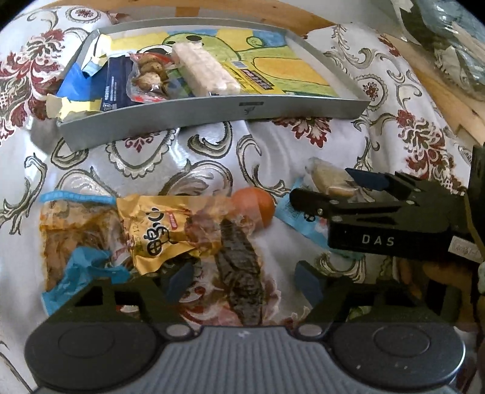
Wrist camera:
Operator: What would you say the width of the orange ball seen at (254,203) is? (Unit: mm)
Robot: 36 mm
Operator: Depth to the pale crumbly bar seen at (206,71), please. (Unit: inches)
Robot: 7.3 in
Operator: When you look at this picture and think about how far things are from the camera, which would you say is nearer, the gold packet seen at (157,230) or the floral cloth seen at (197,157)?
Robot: The gold packet
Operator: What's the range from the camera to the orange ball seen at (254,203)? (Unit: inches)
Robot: 6.7 in
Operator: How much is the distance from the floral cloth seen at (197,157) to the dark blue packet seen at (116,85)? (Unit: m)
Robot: 0.120 m
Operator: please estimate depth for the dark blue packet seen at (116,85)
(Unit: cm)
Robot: 17.0 cm
